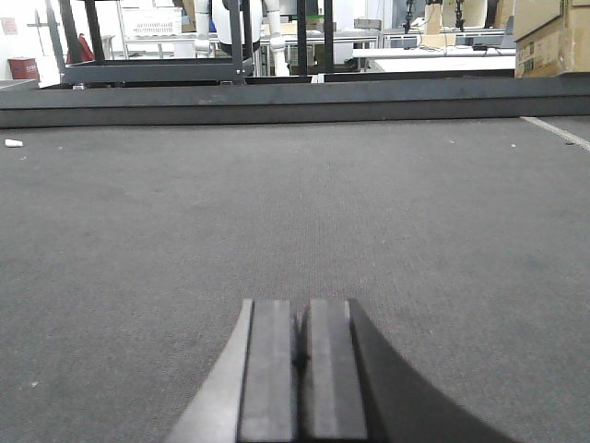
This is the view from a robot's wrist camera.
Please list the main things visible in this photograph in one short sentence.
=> The photograph shows a dark grey surface with a raised dark edge, a small white item, dark gripper fingers, brown cardboard, and a cluttered background with metal frames and white equipment.
Looking at this photo, what's the depth of the point at <551, 38>? Roughly is fine. Don't use digits.
=> thirty-six inches
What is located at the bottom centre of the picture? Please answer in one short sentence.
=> The dark fingers of the gripper are located there.
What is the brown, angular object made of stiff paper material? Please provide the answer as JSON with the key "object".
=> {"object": "cardboard box"}
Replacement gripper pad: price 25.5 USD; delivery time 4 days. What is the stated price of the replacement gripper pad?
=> 25.5 USD
